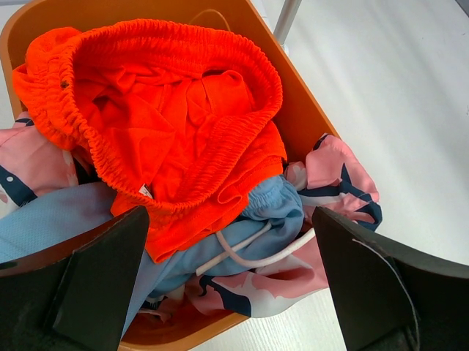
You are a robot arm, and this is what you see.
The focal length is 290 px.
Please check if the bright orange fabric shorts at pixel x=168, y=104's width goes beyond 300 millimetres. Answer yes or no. no
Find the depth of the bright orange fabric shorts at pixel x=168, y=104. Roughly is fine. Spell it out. two hundred ninety-six millimetres
